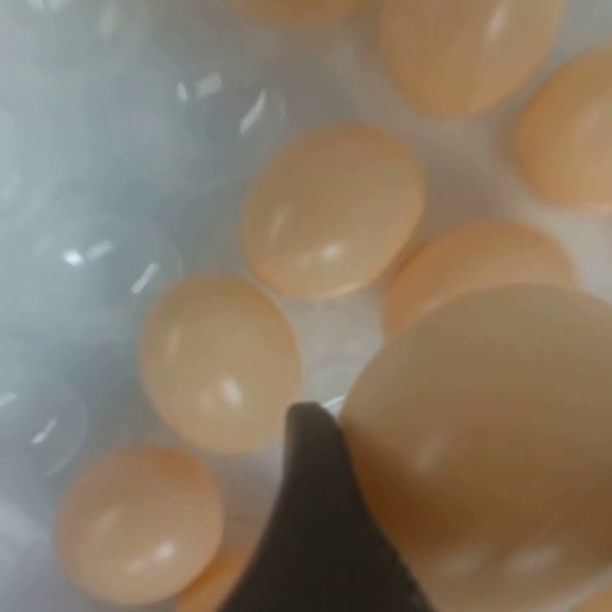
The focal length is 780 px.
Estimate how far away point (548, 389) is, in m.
0.105
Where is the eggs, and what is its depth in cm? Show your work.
Position in the image: (218, 360)
Endpoints: (219, 275), (219, 452)
Apparent size = 452 - 275 = 177 px
Physical size ~ 5.1 cm
Distance from the camera = focal length * physical size / apparent size = 780 * 5.1 / 177 = 22.5 cm
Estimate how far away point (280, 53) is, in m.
0.229
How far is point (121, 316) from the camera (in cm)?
25.0
